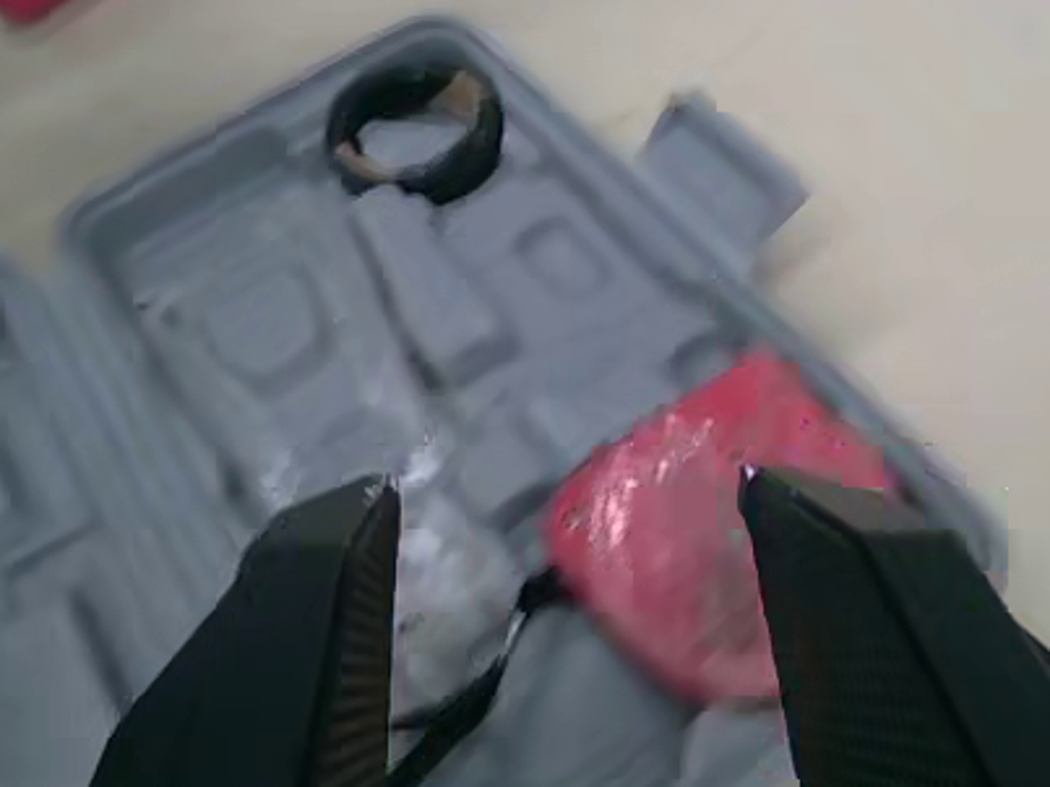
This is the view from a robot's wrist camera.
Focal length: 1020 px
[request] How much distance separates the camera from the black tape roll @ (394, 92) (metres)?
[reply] Its depth is about 0.265 metres.
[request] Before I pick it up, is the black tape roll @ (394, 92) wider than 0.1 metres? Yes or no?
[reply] No
